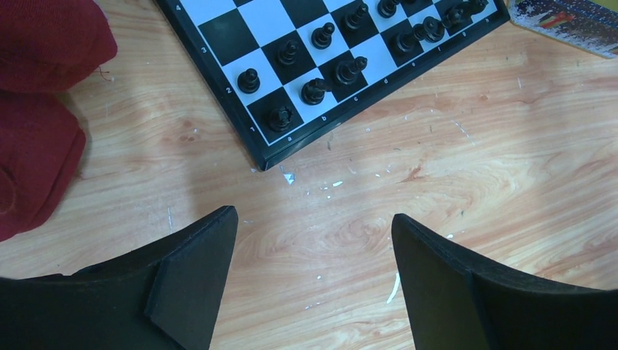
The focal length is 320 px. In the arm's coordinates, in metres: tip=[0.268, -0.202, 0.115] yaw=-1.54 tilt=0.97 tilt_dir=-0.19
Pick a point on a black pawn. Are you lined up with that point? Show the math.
Black pawn: pixel (323, 33)
Where the gripper would land if lowered straight down: (275, 208)
Offset right in the image ≈ 0.025 m
Offset up in the image ≈ 0.129 m
Image right, in the arm's axes = (cos(yaw), sin(yaw)) = (cos(-1.54), sin(-1.54)) = (0.031, -1.000)
Image up, in the arm's axes = (-sin(yaw), cos(yaw)) = (1.000, 0.031)
Move = offset right · image right + offset up · image up = 0.025 · (0.031, -1.000) + 0.129 · (1.000, 0.031) = (0.130, -0.021) m
Target = tip + move = (0.268, -0.202) + (0.130, -0.021) = (0.398, -0.223) m
Distance to move = √(0.130² + (-0.021)²) = 0.132 m
Lined up (within 0.02 m)? 0.132 ≥ 0.02, so no
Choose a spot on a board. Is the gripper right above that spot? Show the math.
Board: pixel (235, 33)
Where the gripper would land if lowered straight down: (275, 208)
Offset right in the image ≈ -0.037 m
Offset up in the image ≈ 0.125 m
Image right, in the arm's axes = (cos(yaw), sin(yaw)) = (cos(-1.54), sin(-1.54)) = (0.031, -1.000)
Image up, in the arm's axes = (-sin(yaw), cos(yaw)) = (1.000, 0.031)
Move = offset right · image right + offset up · image up = -0.037 · (0.031, -1.000) + 0.125 · (1.000, 0.031) = (0.124, 0.041) m
Target = tip + move = (0.268, -0.202) + (0.124, 0.041) = (0.392, -0.161) m
Distance to move = √(0.124² + 0.041²) = 0.131 m
Lined up (within 0.02 m)? 0.131 ≥ 0.02, so no
